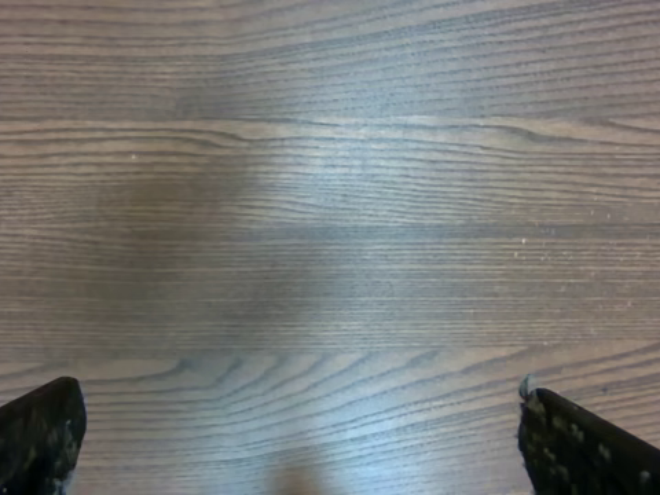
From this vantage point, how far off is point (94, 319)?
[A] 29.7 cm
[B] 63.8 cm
[A]
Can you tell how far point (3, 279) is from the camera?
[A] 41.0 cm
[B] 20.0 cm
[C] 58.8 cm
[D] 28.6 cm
[D]
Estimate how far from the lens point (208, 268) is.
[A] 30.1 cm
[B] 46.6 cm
[A]
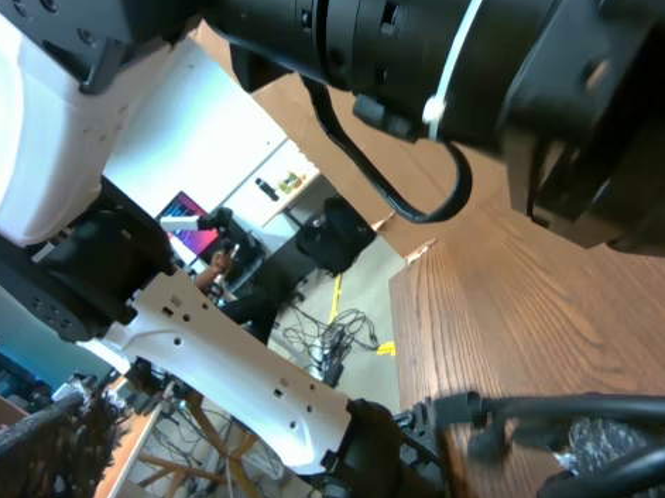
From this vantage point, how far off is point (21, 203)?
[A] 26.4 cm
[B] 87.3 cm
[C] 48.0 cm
[A]
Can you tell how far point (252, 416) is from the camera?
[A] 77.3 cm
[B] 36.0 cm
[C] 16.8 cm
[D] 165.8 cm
[B]
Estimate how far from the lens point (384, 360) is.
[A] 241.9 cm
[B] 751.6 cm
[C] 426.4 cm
[A]
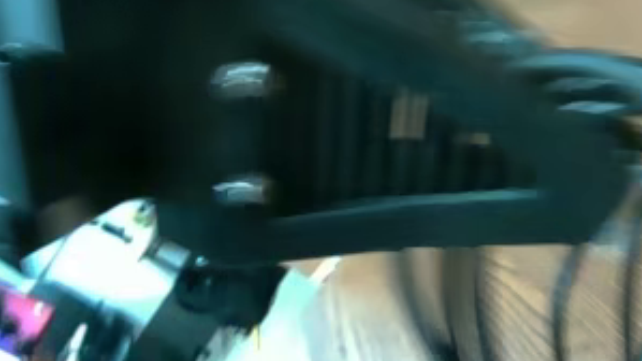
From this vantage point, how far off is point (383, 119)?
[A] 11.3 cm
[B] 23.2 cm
[A]
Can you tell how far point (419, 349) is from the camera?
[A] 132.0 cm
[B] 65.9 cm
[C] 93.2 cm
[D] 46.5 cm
[B]
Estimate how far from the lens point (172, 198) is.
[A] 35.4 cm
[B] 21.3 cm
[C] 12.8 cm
[C]
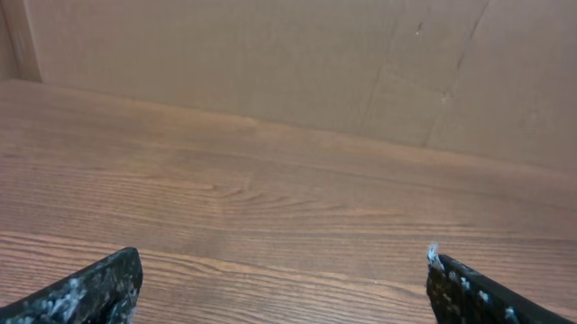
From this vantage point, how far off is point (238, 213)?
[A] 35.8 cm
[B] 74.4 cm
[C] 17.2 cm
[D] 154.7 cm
[A]
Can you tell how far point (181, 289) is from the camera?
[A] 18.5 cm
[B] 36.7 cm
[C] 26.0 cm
[C]
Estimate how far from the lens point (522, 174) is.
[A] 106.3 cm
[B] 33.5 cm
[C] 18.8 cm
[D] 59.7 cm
[D]
